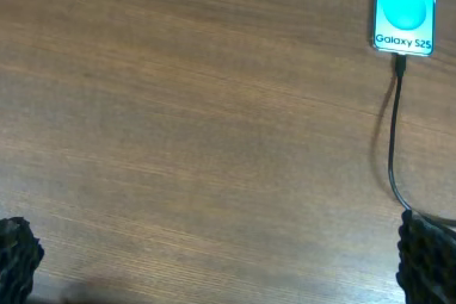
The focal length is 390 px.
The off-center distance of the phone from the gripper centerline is 209 millimeters to the right.
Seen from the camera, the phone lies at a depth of 439 millimeters.
